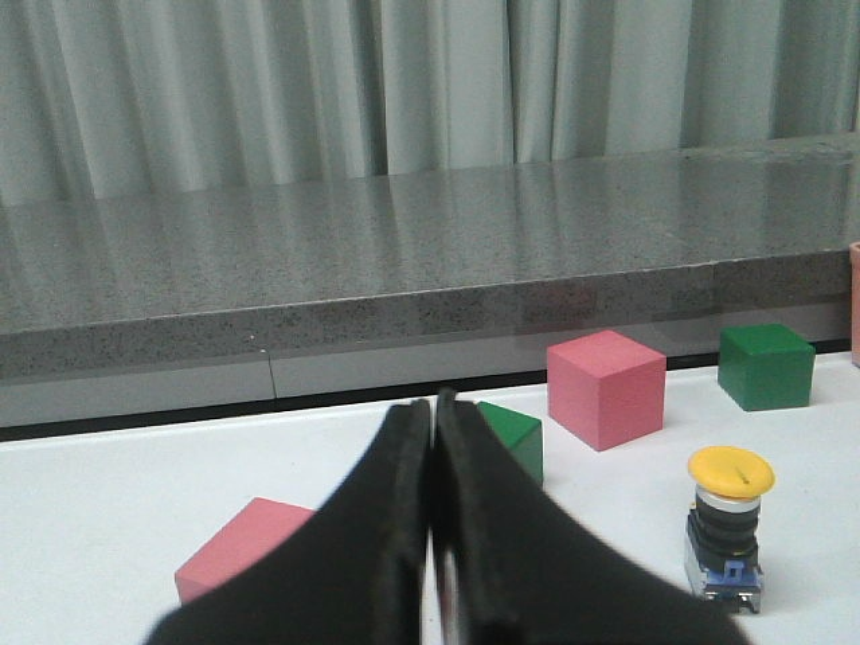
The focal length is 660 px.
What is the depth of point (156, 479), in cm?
48.1
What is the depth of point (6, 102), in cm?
105.2
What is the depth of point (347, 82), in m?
1.085
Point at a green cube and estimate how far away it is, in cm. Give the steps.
Pixel: (766, 362)
Endpoints: (765, 324), (765, 409)
Size in the image = 409 - 324 = 85 px
Real size ~ 6.7 cm
Depth = focal length * real size / size in the image = 660 * 6.7 / 85 = 52.0 cm
